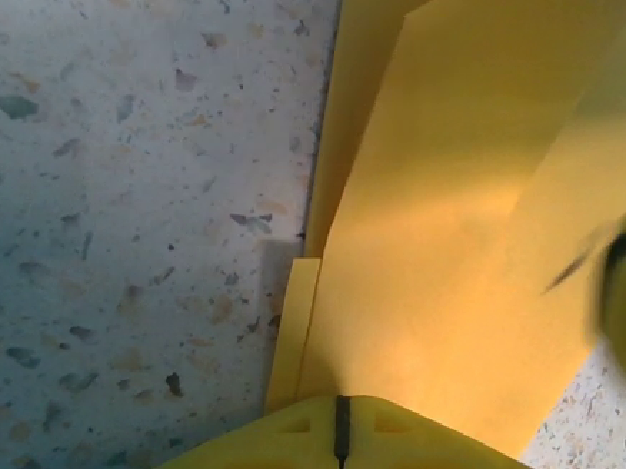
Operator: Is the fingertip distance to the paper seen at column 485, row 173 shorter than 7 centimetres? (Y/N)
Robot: Y
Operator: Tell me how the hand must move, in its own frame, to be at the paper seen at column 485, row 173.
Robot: 2.7 centimetres to the right, 3.3 centimetres up, 3.2 centimetres forward
